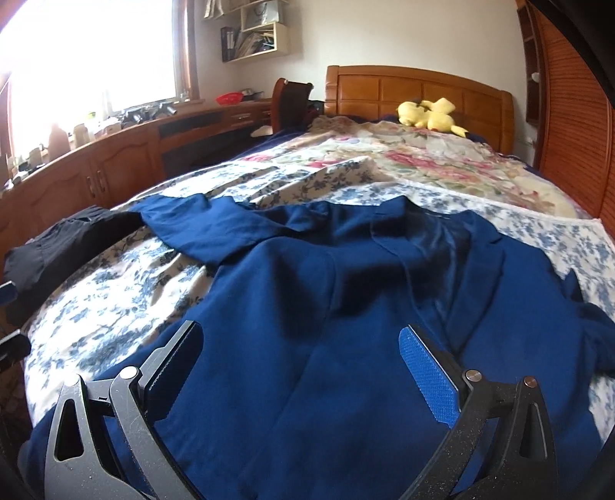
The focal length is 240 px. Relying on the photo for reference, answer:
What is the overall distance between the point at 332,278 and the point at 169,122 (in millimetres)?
1244

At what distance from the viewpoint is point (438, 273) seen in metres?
0.24

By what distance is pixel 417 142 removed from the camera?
3.481 ft

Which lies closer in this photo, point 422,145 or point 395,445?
point 395,445

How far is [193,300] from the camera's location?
0.23 m

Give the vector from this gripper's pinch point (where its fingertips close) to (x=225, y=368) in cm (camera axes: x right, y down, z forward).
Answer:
(-5.7, 4.7, 2.4)

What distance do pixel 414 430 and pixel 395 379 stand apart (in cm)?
4.2

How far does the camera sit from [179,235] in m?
0.33

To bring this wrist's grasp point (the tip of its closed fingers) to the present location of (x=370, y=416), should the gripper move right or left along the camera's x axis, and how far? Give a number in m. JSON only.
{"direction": "right", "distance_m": 0.041}

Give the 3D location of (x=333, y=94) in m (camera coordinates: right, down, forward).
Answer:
(0.238, -1.204, 1.470)

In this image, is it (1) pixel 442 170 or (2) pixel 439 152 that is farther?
(2) pixel 439 152

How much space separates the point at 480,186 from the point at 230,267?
701 mm

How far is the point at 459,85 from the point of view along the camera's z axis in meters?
1.04

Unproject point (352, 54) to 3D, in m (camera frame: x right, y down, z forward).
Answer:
(0.393, -1.529, 1.295)

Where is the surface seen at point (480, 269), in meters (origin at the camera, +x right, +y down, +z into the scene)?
(0.231, 0.018, 0.240)

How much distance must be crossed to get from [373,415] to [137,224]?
46.7 centimetres

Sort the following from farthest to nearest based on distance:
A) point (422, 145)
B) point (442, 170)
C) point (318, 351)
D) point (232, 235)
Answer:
1. point (422, 145)
2. point (442, 170)
3. point (232, 235)
4. point (318, 351)

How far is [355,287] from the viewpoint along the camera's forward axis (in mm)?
218

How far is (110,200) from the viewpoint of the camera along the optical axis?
77.3cm

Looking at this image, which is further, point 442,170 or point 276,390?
point 442,170

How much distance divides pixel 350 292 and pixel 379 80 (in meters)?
1.75

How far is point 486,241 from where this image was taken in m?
0.28

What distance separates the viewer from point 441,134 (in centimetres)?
107.9

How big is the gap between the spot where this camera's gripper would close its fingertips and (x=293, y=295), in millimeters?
77

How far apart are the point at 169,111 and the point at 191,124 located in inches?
7.07

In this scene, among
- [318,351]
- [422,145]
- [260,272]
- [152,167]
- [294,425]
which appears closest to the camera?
[294,425]

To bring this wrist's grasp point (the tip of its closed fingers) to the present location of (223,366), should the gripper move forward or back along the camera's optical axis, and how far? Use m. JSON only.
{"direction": "forward", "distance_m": 0.025}
